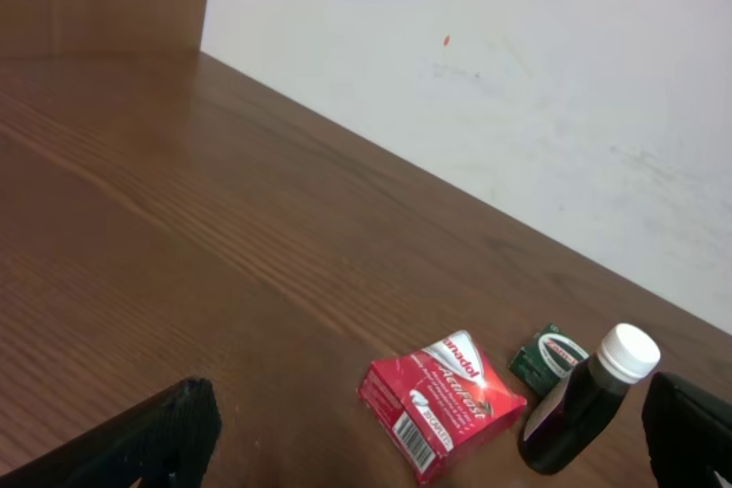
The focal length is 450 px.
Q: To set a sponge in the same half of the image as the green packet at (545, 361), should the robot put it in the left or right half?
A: right
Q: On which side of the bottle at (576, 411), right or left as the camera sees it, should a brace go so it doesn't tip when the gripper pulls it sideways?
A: left
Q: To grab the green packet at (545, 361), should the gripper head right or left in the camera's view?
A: right
